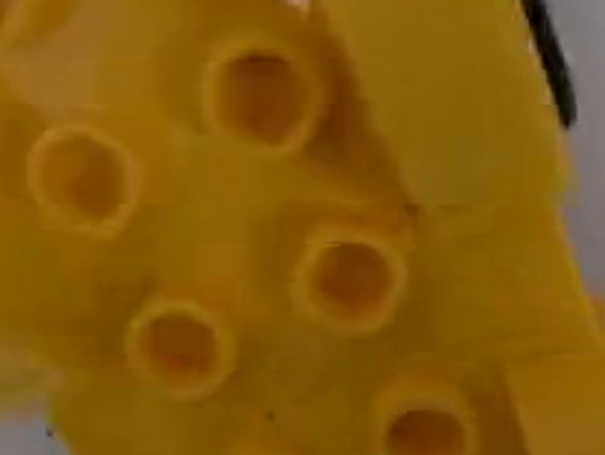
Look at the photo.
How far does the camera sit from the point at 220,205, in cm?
7.0 centimeters
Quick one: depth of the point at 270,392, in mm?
73 millimeters
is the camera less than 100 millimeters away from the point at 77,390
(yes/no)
yes
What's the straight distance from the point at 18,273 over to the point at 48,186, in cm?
0.7 centimeters
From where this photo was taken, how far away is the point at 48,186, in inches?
2.7 inches
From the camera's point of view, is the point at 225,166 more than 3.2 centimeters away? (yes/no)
yes
